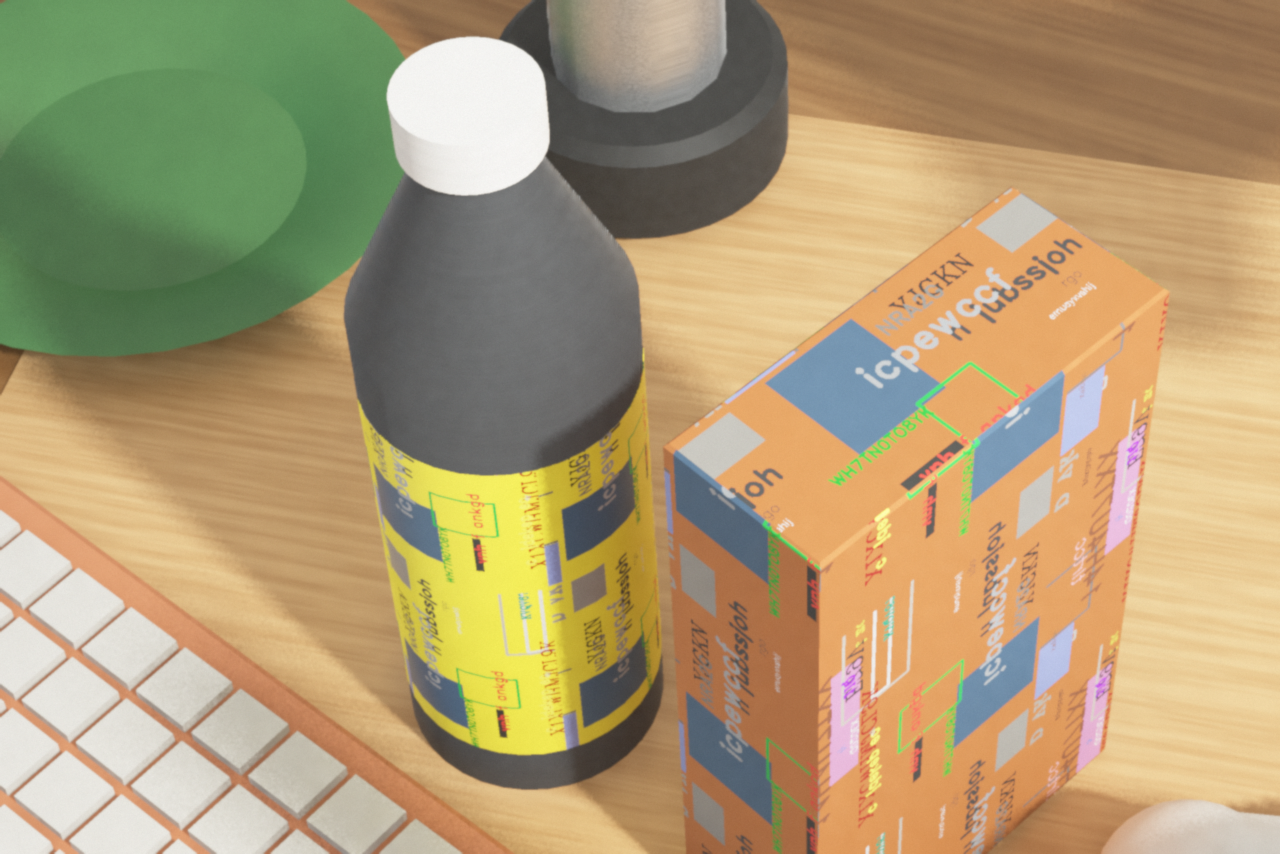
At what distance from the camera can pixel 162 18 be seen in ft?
2.763

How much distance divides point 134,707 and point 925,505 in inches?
9.01

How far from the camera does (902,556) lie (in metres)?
0.537

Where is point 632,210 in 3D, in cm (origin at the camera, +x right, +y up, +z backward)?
(-0.2, 5.8, -77.6)

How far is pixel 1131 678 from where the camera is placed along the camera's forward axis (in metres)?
0.688

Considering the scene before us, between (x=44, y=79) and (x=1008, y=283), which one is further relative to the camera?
(x=44, y=79)

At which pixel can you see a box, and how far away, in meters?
(915, 551), 0.540 meters

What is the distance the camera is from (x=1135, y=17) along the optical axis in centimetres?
84.1

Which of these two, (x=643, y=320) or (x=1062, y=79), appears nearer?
(x=643, y=320)

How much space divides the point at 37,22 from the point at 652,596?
0.301 metres

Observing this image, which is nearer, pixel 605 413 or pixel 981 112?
pixel 605 413

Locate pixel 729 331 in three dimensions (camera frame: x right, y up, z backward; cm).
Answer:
(2.4, 2.5, -76.7)

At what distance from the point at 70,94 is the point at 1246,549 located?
0.360 m

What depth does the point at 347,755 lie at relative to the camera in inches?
26.25

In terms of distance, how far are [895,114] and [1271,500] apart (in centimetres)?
16.8

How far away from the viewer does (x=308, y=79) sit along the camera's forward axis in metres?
0.825

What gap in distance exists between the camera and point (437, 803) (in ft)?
2.156

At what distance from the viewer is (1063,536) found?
0.586 metres
